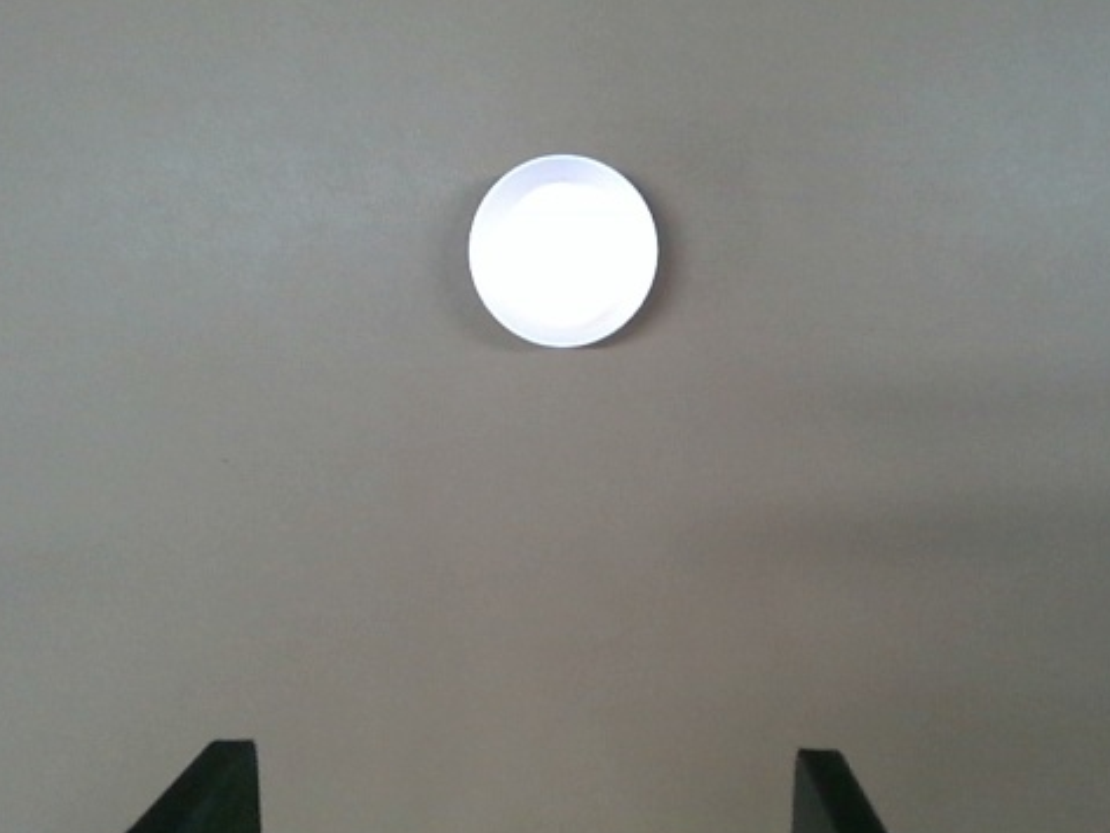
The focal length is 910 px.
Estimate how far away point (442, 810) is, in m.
0.70
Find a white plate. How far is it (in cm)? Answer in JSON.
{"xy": [564, 247], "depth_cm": 61.1}
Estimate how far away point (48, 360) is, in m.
0.65
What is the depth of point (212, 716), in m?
0.70
